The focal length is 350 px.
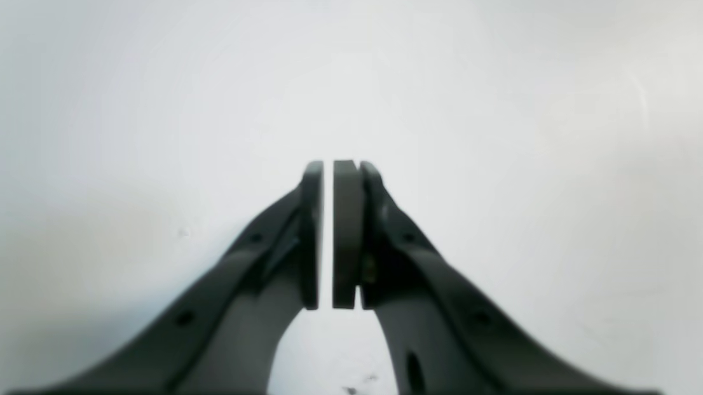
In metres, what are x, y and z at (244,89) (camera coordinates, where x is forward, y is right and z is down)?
(0.179, -0.056, -0.056)

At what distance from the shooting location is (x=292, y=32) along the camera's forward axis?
0.572ft

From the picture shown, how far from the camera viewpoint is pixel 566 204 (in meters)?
0.147

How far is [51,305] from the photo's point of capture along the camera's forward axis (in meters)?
0.203

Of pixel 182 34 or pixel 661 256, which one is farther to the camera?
pixel 182 34

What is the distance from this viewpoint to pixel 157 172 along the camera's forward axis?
0.189 meters

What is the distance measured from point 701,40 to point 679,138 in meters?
0.039

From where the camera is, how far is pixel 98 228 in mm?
196

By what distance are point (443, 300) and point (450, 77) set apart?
0.122 metres

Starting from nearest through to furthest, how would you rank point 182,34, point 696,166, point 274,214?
point 274,214
point 696,166
point 182,34

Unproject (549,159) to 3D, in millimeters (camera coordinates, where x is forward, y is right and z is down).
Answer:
(149, 83, -16)

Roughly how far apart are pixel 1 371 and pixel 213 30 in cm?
26.0

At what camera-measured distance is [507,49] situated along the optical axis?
15.3cm

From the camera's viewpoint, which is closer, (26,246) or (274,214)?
(274,214)

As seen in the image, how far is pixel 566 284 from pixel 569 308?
0.010m

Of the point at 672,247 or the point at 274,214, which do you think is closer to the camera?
the point at 274,214

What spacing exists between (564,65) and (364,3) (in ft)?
0.305

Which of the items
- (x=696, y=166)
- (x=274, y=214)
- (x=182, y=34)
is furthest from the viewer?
(x=182, y=34)

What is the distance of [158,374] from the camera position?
48mm

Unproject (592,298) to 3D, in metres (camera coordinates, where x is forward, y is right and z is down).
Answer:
(0.144, 0.098, 0.042)

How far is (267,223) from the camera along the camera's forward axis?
0.088m

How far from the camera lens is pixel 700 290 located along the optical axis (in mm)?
136

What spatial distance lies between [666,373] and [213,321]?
0.573 ft
